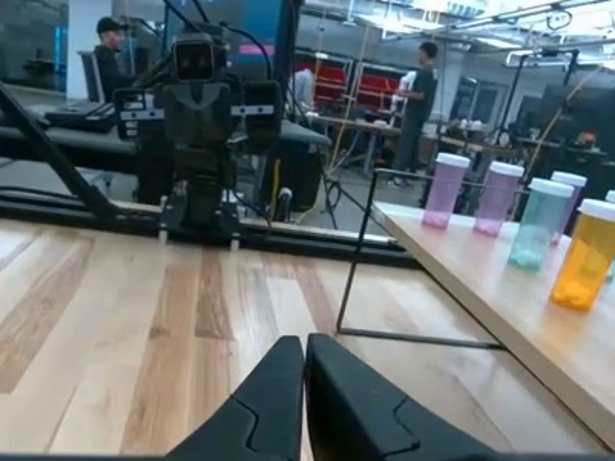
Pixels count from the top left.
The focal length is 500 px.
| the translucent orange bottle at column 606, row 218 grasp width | 2.3 cm |
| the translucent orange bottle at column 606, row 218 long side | 6.2 cm |
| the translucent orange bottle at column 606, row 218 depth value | 26.9 cm |
